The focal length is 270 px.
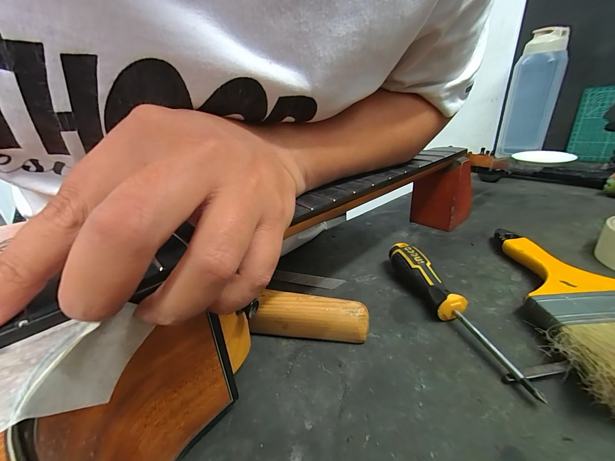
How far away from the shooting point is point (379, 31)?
14.7 cm

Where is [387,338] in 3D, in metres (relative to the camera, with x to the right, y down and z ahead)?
(0.065, 0.087, 0.214)

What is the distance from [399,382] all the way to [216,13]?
240 mm

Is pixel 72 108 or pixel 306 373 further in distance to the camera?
pixel 306 373

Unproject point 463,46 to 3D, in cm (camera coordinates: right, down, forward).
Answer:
(12.1, -14.2, 20.6)

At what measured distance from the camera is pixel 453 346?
0.203 m

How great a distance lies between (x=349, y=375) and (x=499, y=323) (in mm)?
135

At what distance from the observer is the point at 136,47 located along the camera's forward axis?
115 mm

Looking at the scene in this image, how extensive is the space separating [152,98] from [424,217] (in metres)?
0.356

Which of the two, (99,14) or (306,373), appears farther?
(306,373)

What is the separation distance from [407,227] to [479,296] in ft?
0.521

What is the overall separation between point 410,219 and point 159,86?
36.4 centimetres

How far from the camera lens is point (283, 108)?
15.4 cm

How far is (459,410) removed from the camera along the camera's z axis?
0.163 m

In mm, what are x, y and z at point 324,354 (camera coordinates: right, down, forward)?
(13, 97, 208)

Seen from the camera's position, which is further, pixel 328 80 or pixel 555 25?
pixel 555 25

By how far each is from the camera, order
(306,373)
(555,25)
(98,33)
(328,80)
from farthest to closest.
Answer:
(555,25)
(306,373)
(328,80)
(98,33)

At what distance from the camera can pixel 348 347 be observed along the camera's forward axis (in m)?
0.210

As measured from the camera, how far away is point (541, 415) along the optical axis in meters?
0.155

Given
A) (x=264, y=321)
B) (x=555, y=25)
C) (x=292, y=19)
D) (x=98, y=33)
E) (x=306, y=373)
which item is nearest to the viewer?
(x=98, y=33)

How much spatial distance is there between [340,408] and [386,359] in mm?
50

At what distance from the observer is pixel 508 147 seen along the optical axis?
646mm

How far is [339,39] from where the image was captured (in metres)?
0.141
